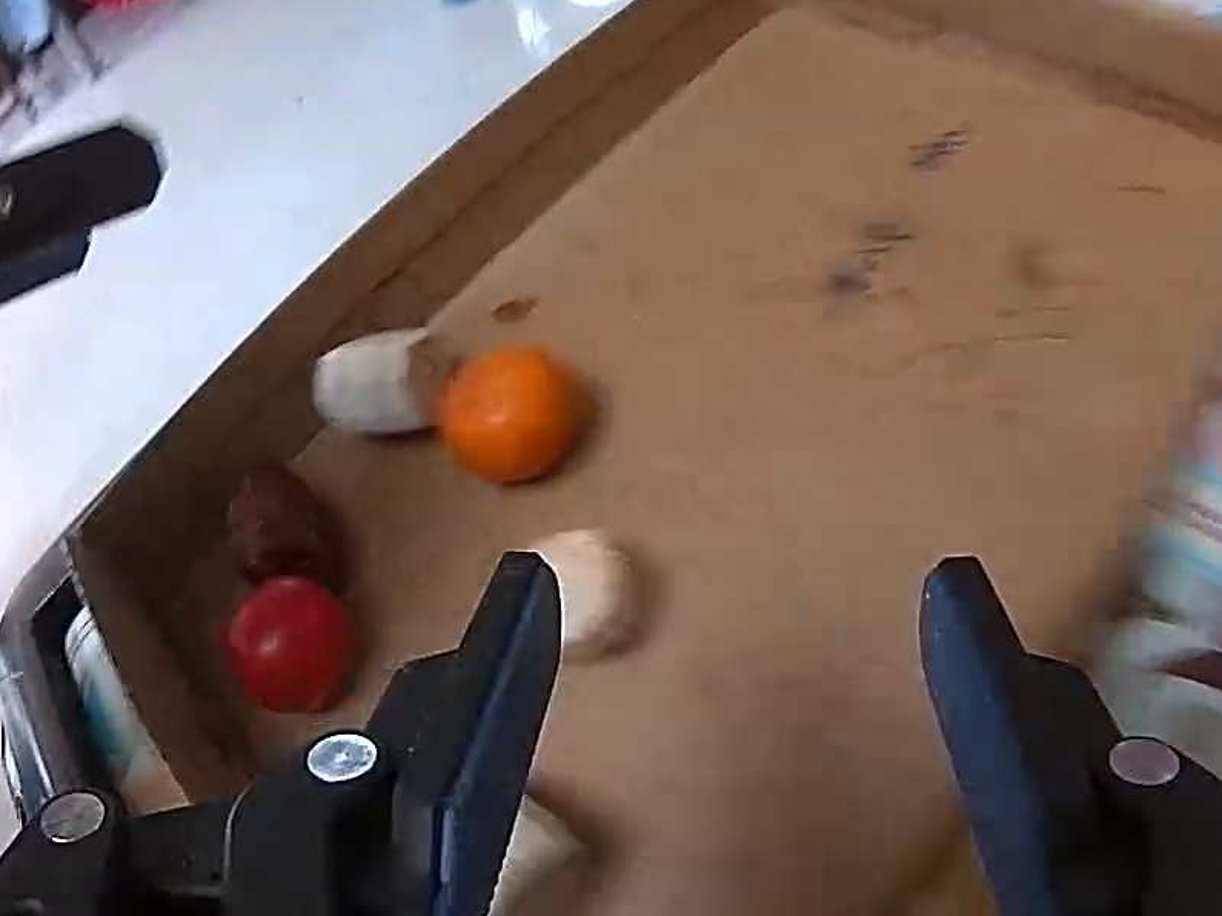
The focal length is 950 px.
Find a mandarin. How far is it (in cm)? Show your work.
Location: (515, 412)
Edge pixels: (454, 371), (569, 460)
Size in the image = √((569 − 454)² + (460 − 371)²) = 145 px
True size ≈ 3.5 cm
Depth = focal length × true size / size in the image = 950 × 3.5 / 145 = 22.9 cm
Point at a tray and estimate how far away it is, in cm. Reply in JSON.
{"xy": [996, 9], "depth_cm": 27.0}
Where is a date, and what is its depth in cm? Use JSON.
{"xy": [282, 517], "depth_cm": 21.0}
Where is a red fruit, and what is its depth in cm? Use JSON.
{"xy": [289, 643], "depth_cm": 18.5}
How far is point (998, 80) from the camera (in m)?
0.277
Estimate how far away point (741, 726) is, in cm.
17.4
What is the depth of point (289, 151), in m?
1.913
